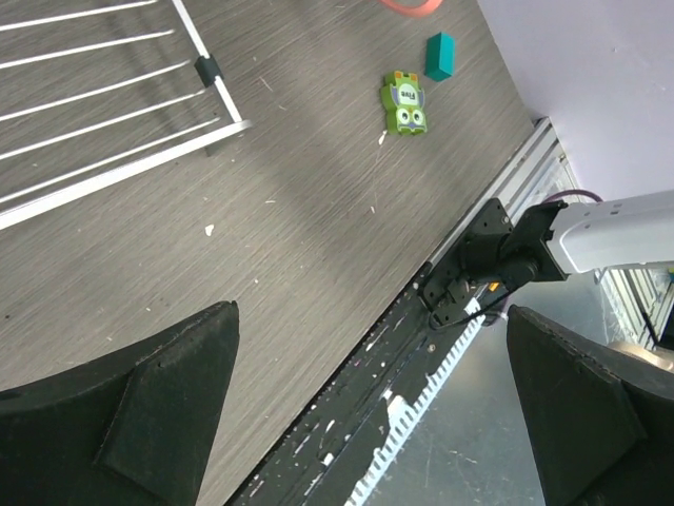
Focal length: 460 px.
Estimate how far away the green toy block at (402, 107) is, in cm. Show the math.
Actual span ≈ 7.3 cm
Edge pixels: (400, 70), (405, 134)
Span in pixels = √((405 − 400)² + (134 − 70)²) = 64 px
Distance = focal length × actual span ÷ span in pixels = 460 × 7.3 ÷ 64 = 52.5 cm
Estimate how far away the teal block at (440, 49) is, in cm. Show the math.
Actual span ≈ 5.7 cm
Edge pixels: (438, 80), (442, 33)
Span in pixels = √((442 − 438)² + (80 − 33)²) = 47 px
Distance = focal length × actual span ÷ span in pixels = 460 × 5.7 ÷ 47 = 55.8 cm
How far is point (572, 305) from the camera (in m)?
0.773
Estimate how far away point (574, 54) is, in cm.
66.1
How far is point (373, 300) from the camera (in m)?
0.512
